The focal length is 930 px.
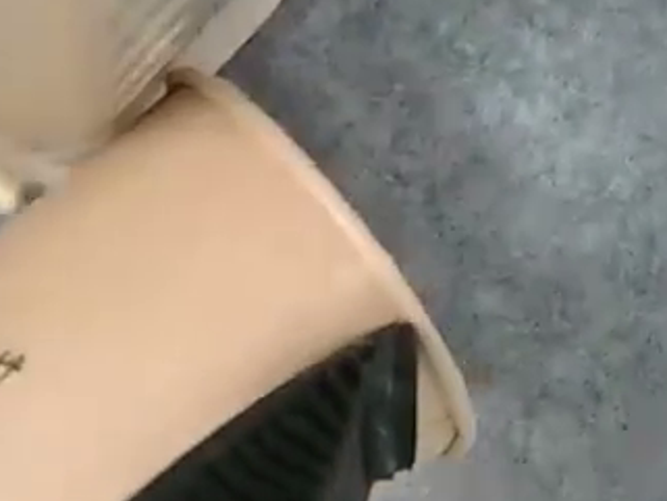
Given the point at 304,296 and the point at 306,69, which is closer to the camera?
the point at 304,296

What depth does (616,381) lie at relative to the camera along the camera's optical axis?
20.3 centimetres

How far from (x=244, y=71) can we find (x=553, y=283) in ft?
0.257

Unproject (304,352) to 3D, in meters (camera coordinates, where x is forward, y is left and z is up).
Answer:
(0.129, 0.004, -0.014)

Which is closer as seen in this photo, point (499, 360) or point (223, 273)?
point (223, 273)

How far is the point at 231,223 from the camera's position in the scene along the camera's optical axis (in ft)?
0.425

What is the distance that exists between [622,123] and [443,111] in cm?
4.1

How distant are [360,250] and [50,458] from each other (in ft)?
0.149

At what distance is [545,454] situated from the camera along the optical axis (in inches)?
7.94

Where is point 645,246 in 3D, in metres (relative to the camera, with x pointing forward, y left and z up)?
(0.202, -0.069, 0.000)

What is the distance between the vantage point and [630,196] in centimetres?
20.0

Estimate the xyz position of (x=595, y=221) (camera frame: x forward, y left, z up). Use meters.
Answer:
(0.199, -0.057, 0.006)

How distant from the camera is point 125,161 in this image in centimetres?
13.8

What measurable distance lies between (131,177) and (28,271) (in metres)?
0.018

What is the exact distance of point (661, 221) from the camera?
20.2cm

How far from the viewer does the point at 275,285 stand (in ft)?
0.422

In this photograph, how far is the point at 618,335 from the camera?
20.2 centimetres

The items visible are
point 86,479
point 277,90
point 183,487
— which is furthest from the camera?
point 277,90

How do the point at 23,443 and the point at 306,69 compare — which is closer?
the point at 23,443

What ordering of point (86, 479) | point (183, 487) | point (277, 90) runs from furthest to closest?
point (277, 90)
point (86, 479)
point (183, 487)

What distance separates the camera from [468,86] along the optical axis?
0.192 metres

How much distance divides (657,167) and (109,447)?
0.431 ft
